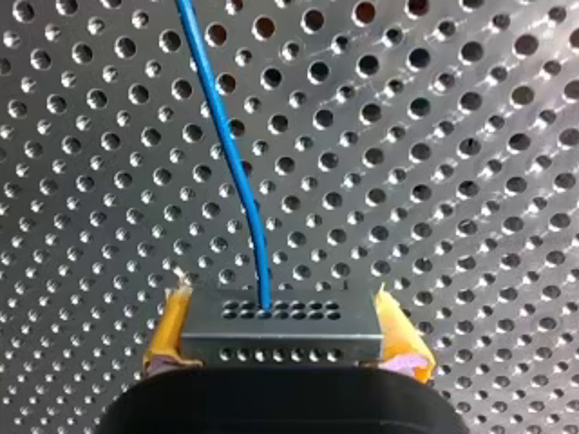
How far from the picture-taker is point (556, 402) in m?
0.307

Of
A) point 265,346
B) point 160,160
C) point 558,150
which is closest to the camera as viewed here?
point 265,346

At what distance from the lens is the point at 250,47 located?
0.227m

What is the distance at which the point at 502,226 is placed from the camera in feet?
0.843

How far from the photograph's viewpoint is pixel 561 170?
24.1cm

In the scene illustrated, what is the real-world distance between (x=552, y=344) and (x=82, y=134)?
25.9 centimetres

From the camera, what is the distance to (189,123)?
24.7 cm

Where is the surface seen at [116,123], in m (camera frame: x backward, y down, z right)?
(-0.251, -0.043, -0.080)

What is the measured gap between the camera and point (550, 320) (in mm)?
286

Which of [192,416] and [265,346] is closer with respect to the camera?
[192,416]

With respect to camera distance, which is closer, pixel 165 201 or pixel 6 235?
pixel 165 201

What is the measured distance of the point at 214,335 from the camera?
10.3 cm

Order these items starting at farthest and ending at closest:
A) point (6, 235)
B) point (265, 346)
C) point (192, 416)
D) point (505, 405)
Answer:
point (505, 405)
point (6, 235)
point (265, 346)
point (192, 416)

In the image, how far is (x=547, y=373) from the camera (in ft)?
0.976

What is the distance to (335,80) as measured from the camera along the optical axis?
231mm

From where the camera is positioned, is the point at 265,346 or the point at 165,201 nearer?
the point at 265,346

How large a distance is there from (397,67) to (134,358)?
22.4 cm

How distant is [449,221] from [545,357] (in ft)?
0.332

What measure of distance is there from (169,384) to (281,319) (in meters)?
0.032

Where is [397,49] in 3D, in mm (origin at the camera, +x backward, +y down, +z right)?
(-222, -67, 43)

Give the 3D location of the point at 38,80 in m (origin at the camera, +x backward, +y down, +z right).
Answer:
(-0.244, -0.061, -0.112)

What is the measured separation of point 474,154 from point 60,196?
0.654 feet

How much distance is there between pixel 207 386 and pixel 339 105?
0.174 meters
